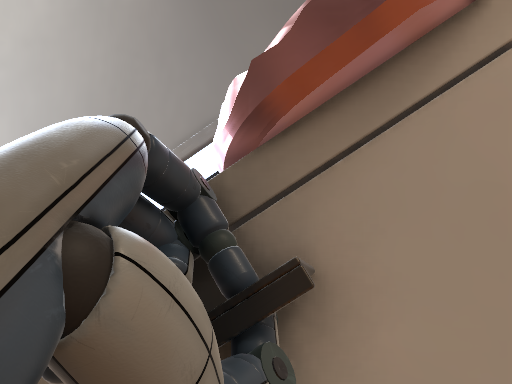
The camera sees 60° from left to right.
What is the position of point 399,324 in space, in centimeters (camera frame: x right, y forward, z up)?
(4.7, 14.7, -4.4)

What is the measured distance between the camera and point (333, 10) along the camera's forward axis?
159 mm

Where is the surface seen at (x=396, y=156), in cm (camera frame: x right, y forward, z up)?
(5.1, 16.2, 1.3)

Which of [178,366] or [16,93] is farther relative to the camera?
[16,93]

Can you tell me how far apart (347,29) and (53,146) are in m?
0.109

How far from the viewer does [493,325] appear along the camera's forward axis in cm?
13.9

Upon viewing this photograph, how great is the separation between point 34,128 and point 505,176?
0.876 m

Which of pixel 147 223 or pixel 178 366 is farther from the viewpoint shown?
pixel 147 223

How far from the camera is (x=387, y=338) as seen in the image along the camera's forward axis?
14.7 centimetres

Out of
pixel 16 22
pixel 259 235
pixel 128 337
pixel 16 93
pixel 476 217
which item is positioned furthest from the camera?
pixel 16 22

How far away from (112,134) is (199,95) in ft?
2.202

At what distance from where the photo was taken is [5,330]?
0.198 feet

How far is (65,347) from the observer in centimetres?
7.7

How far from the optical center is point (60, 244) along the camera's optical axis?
7.6 cm

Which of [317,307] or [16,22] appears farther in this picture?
[16,22]

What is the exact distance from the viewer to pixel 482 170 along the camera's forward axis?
15.2 centimetres

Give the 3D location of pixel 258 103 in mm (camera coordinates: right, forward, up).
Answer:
(1, 167, 33)

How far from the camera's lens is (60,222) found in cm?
7.8

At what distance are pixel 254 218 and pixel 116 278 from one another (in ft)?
0.316

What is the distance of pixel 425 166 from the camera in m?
0.158

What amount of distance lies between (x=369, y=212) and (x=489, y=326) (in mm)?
52

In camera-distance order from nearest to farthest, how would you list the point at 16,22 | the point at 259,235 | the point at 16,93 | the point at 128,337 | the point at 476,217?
the point at 128,337
the point at 476,217
the point at 259,235
the point at 16,93
the point at 16,22

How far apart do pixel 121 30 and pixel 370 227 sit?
32.39 inches
